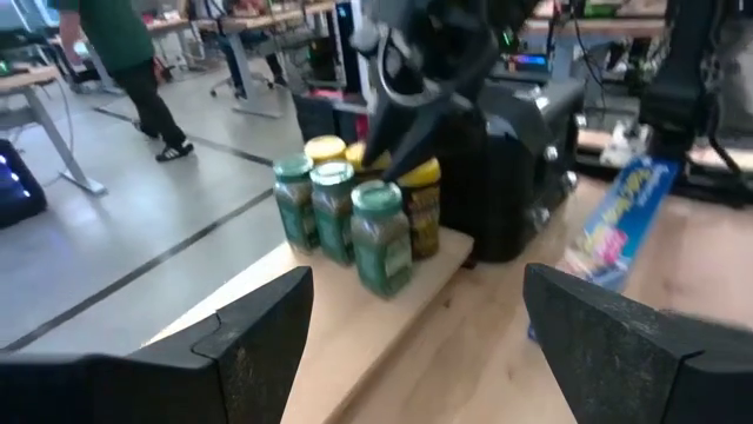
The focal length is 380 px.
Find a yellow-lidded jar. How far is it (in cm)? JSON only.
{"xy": [325, 147], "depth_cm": 43.5}
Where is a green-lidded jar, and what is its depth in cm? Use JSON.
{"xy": [380, 224], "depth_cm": 34.7}
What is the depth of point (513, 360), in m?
0.362
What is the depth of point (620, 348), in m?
0.068
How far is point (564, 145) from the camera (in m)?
0.491
